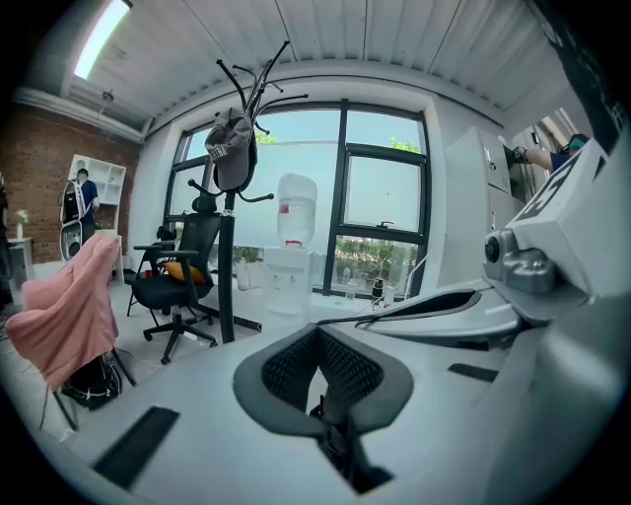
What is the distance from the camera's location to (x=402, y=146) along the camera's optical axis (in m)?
1.242

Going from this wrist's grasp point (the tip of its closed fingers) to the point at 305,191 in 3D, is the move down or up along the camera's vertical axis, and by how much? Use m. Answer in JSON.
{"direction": "up", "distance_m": 0.435}

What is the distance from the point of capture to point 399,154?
122.8cm

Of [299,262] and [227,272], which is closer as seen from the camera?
[227,272]

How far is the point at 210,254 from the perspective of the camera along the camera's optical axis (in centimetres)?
171.1

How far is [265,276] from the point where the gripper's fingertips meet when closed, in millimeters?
857

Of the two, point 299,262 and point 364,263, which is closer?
point 299,262

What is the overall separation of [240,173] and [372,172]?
134.6 cm

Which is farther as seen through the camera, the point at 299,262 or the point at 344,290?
the point at 344,290

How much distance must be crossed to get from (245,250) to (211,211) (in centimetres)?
66.8

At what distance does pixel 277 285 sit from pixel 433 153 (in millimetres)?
1881

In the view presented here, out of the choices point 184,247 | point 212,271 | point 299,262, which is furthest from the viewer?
point 212,271

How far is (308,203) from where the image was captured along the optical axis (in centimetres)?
91.7

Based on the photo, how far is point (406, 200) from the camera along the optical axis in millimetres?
1296

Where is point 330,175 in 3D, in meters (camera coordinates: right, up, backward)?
(0.157, 0.764, -1.380)

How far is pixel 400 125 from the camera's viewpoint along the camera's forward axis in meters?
1.221

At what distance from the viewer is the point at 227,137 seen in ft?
1.084

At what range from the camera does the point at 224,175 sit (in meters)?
0.373

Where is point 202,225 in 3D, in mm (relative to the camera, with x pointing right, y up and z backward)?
(-917, 214, -1034)

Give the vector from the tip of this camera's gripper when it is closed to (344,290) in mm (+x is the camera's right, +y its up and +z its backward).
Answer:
(286, -336, -1325)

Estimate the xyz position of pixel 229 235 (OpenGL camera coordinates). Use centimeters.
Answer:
(-27.3, 5.2, -43.3)

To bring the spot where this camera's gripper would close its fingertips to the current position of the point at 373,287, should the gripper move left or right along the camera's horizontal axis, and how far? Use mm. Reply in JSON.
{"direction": "right", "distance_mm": 544}

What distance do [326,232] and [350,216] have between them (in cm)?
28.0

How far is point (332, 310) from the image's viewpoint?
1.161 m

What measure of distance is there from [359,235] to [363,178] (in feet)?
1.892

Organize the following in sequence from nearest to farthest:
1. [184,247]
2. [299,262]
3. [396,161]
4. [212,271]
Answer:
[299,262]
[184,247]
[396,161]
[212,271]

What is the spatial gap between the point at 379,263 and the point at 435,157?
1.229m
